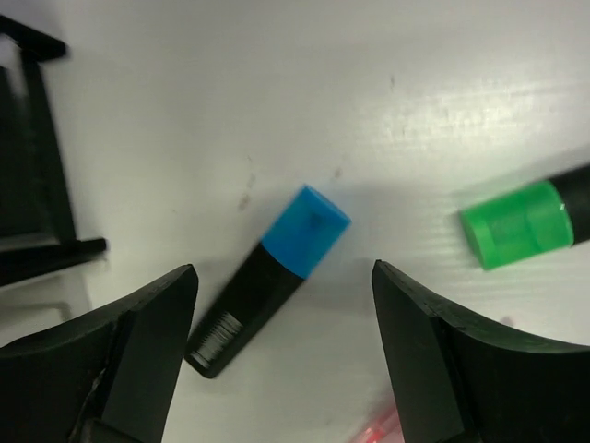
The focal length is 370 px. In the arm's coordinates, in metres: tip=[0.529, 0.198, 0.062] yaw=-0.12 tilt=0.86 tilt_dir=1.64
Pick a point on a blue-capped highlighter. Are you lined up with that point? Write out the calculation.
Blue-capped highlighter: at (267, 281)
Where the gripper would land if it went straight down: (288, 268)
Error right in the image: about -0.010 m
Error up in the image: about -0.006 m
Image right, in the arm's axes = (cos(yaw), sin(yaw)) = (cos(-0.12), sin(-0.12)) = (0.993, -0.120)
Image up, in the arm's axes = (-sin(yaw), cos(yaw)) = (0.120, 0.993)
Move = error right * image right + error up * image up = -0.010 * (0.993, -0.120) + (-0.006) * (0.120, 0.993) = (-0.011, -0.005) m
New position = tip + move = (0.529, 0.198) + (-0.011, -0.005) = (0.518, 0.193) m
Length of the move = sqrt((-0.011)^2 + (-0.005)^2) = 0.012 m
Lined up (within 0.02 m)? 0.012 < 0.02, so yes
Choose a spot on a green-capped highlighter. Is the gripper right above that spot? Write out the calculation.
Green-capped highlighter: at (521, 224)
Where the gripper would land if it went straight down: (288, 268)
Error right in the image: about 0.091 m
Error up in the image: about 0.018 m
Image right, in the arm's axes = (cos(yaw), sin(yaw)) = (cos(-0.12), sin(-0.12)) = (0.993, -0.120)
Image up, in the arm's axes = (-sin(yaw), cos(yaw)) = (0.120, 0.993)
Move = error right * image right + error up * image up = 0.091 * (0.993, -0.120) + 0.018 * (0.120, 0.993) = (0.093, 0.007) m
New position = tip + move = (0.529, 0.198) + (0.093, 0.007) = (0.622, 0.205) m
Length of the move = sqrt(0.093^2 + 0.007^2) = 0.093 m
Lined up (within 0.02 m)? 0.093 >= 0.02, so no
